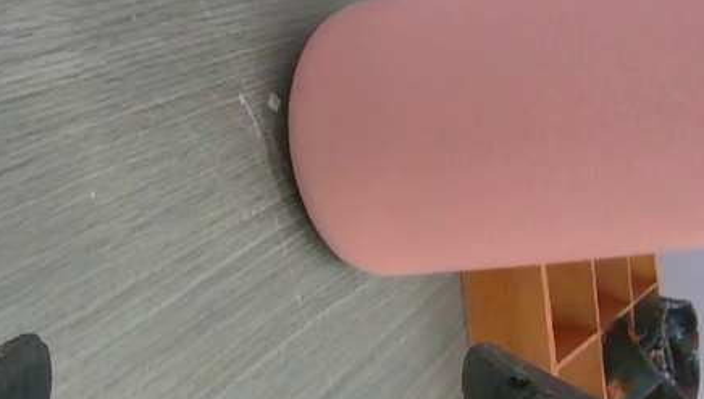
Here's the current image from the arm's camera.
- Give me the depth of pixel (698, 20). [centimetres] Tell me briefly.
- Looking through the camera, pixel (698, 20) is about 21 cm away.
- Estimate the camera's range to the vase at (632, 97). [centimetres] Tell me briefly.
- The vase at (632, 97) is at a depth of 22 cm.
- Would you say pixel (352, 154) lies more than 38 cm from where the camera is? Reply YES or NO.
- NO
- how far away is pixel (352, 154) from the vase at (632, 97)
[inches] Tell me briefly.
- The vector from the vase at (632, 97) to pixel (352, 154) has a length of 4 in.
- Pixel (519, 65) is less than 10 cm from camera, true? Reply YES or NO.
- NO
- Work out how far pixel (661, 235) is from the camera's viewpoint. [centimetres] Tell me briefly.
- The estimated depth of pixel (661, 235) from the camera is 24 cm.
